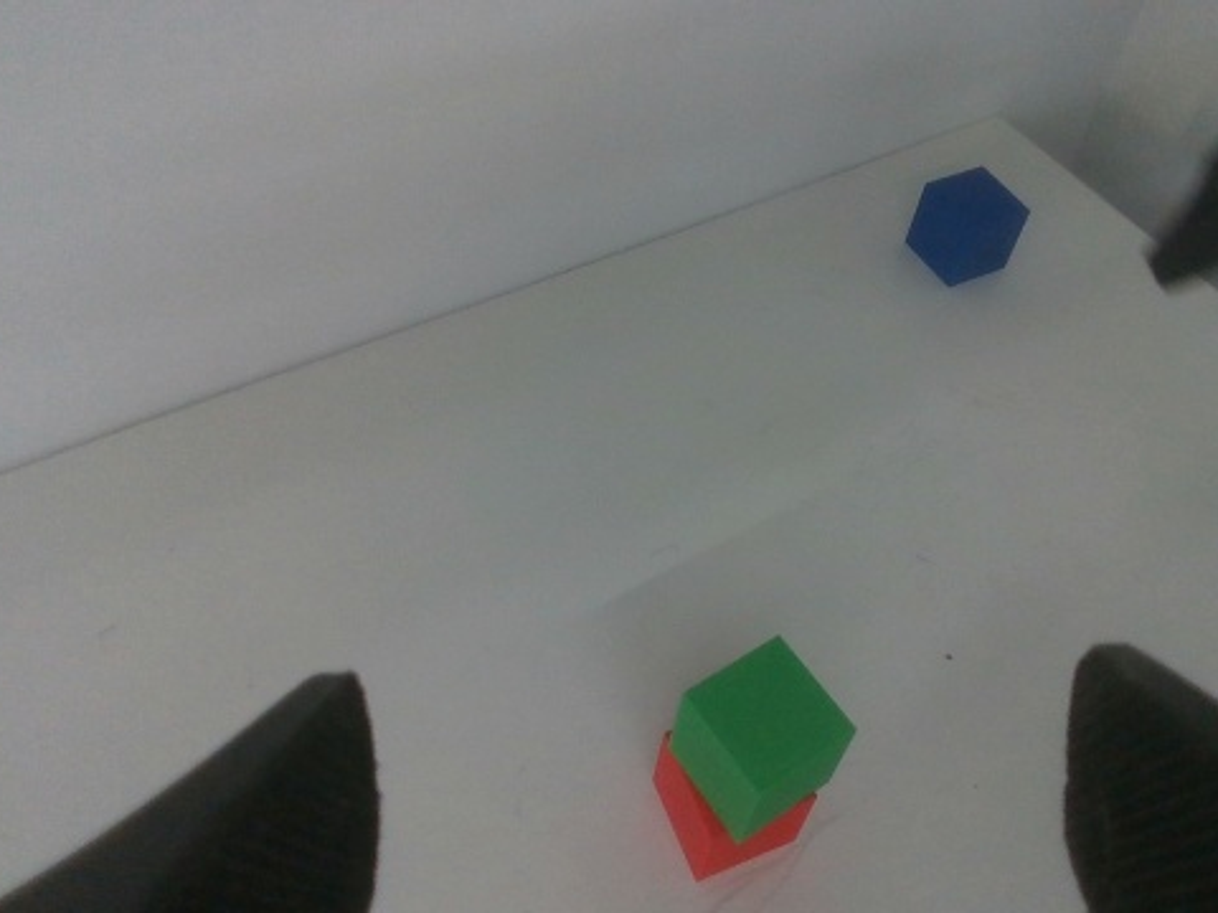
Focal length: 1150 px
<question>Before I do anything, I need to know how wide the blue cube at x=973, y=214 is.</question>
<answer>7.2 centimetres</answer>
<question>Give me the depth of the green cube at x=762, y=731.</question>
<answer>43.5 centimetres</answer>
<question>Can you estimate how far the blue cube at x=973, y=214 is from the green cube at x=762, y=731?</question>
<answer>45.9 centimetres</answer>
<question>How much distance separates the camera from the blue cube at x=973, y=214?</question>
<answer>77.2 centimetres</answer>
